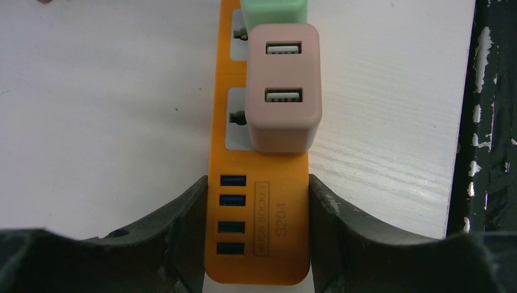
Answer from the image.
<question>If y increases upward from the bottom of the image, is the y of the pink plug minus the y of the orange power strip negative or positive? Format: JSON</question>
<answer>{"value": "positive"}</answer>
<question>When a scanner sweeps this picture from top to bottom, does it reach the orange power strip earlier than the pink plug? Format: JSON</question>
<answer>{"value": "no"}</answer>
